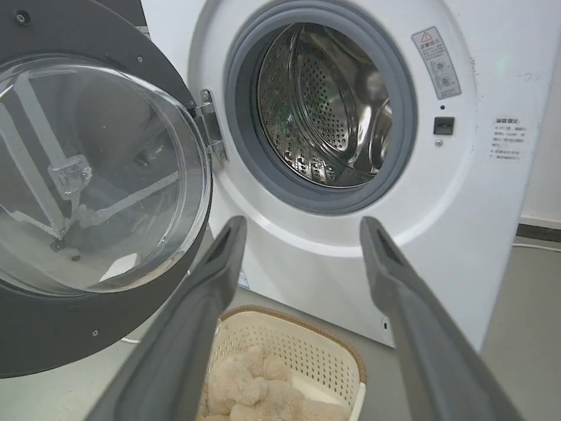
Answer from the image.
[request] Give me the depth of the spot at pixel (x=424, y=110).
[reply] approx. 13.8 in
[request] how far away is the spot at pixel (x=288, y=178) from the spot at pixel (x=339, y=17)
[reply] approx. 12.3 in
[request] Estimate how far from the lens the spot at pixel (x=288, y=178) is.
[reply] approx. 23.8 in
